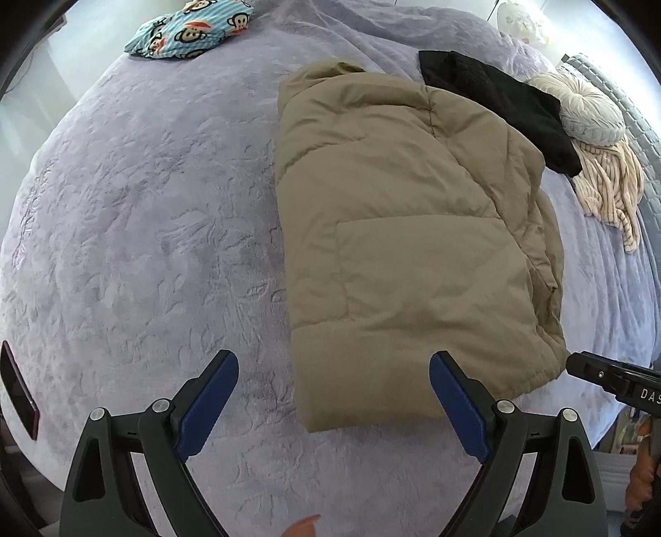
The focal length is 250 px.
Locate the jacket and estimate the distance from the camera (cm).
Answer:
(413, 231), 16.1 cm

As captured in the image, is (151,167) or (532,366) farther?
(151,167)

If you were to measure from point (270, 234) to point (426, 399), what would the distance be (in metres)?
0.203

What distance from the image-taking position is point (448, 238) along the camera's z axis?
0.157m

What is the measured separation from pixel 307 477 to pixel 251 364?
0.401 ft

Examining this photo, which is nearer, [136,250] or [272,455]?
[272,455]

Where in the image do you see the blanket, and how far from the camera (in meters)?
(144, 206), 0.241 meters

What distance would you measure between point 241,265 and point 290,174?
0.331 ft

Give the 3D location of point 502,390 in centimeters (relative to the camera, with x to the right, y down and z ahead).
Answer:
(12.0, 7.7, 14.1)

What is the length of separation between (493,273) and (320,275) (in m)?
0.119

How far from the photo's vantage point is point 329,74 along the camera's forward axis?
20.6cm

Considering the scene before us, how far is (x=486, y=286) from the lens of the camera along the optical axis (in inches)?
5.84

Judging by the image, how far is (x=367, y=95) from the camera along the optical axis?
0.615 feet

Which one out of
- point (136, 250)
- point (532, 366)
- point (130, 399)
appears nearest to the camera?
point (532, 366)

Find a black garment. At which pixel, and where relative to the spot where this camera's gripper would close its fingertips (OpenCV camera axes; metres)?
[503, 108], offset (0.411, -0.454, 0.270)

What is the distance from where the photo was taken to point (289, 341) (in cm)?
22.1

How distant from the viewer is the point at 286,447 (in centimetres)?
19.4

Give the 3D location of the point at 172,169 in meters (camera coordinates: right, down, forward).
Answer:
(-0.199, -0.141, 0.249)

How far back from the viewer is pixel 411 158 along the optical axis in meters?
0.171

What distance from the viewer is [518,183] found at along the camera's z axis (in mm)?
169
